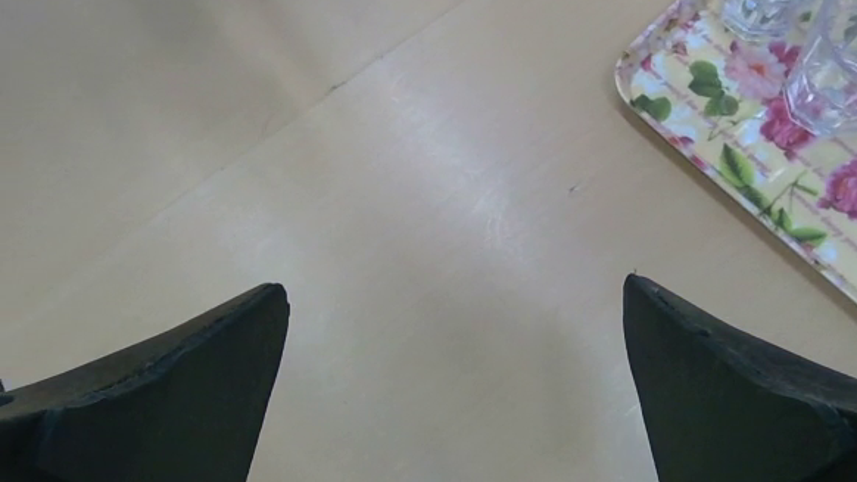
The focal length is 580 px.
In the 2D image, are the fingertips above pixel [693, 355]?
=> yes
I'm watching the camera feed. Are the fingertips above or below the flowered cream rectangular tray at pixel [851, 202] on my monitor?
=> below
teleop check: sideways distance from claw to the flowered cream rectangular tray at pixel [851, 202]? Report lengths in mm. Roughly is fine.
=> right by 200
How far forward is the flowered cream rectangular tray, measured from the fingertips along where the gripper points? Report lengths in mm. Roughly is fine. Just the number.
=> 114
